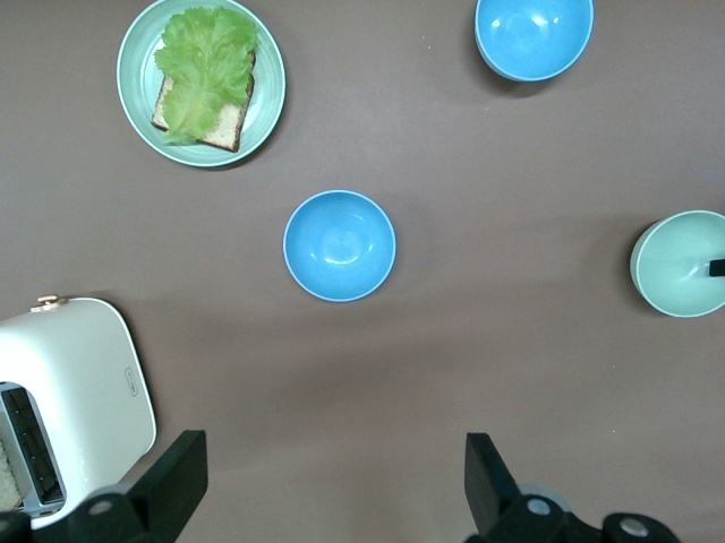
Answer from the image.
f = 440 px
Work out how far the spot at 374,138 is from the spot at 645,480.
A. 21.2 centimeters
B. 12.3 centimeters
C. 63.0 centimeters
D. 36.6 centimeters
C
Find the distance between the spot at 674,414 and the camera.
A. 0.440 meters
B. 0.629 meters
B
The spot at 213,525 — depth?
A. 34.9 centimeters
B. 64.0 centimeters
B
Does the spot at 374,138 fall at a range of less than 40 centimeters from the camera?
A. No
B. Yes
A
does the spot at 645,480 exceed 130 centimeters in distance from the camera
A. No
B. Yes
A
